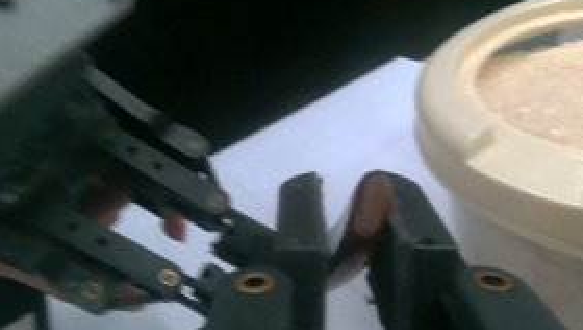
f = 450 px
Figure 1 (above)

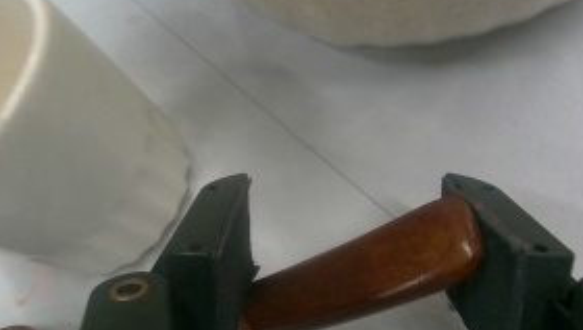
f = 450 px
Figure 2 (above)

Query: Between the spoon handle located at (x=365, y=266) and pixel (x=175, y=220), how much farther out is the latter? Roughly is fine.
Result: By about 67 mm.
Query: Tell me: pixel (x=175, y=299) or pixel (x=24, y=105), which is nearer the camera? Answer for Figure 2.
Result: Pixel (x=175, y=299), by the look of it.
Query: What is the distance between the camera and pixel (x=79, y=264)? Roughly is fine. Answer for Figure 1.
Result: Its depth is about 140 mm.
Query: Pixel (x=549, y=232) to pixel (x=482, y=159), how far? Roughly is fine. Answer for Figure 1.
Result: They're about 32 mm apart.
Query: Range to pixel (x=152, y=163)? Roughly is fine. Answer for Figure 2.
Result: The depth is 132 mm.
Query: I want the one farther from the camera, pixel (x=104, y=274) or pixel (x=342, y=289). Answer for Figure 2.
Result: Pixel (x=104, y=274) is the more distant one.
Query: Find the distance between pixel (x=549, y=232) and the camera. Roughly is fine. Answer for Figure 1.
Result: Pixel (x=549, y=232) sits about 131 mm away.
